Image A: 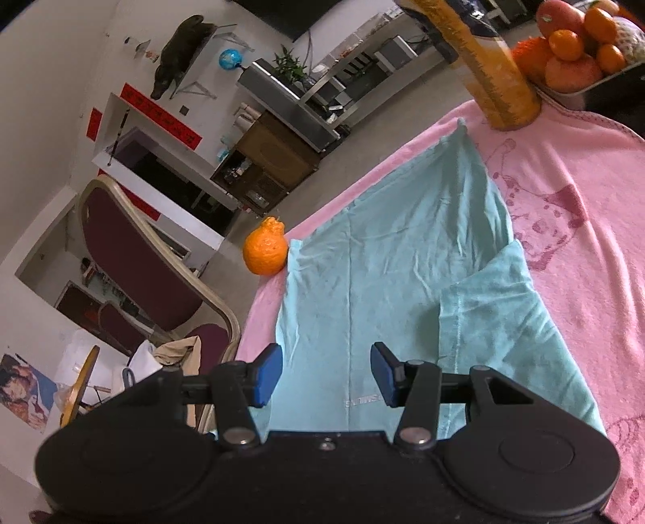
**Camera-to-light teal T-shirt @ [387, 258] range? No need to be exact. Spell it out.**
Thirty-six centimetres

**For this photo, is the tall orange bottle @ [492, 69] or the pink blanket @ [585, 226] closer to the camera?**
The pink blanket

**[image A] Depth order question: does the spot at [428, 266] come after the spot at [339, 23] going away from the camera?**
No

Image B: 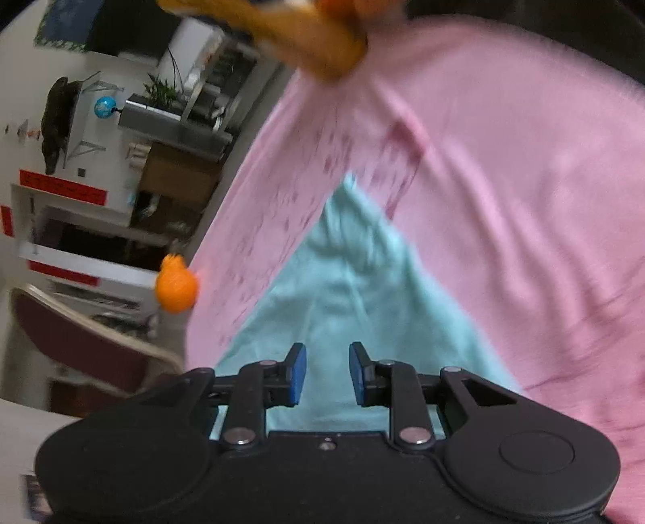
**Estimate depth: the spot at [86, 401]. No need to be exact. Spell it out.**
One hundred sixty-five centimetres

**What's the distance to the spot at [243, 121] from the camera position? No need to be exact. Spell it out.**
Two hundred one centimetres

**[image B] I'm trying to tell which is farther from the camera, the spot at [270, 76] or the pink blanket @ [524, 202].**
The spot at [270, 76]

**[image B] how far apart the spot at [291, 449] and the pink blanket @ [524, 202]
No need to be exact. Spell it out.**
Fifteen centimetres

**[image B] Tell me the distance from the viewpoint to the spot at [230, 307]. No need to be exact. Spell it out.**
Forty centimetres

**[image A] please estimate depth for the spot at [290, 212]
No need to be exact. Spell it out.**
Two hundred twenty centimetres

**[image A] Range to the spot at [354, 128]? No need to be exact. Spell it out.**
Two hundred nineteen centimetres

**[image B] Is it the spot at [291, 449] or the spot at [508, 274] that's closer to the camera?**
The spot at [291, 449]

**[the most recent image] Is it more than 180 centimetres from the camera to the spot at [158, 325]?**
Yes

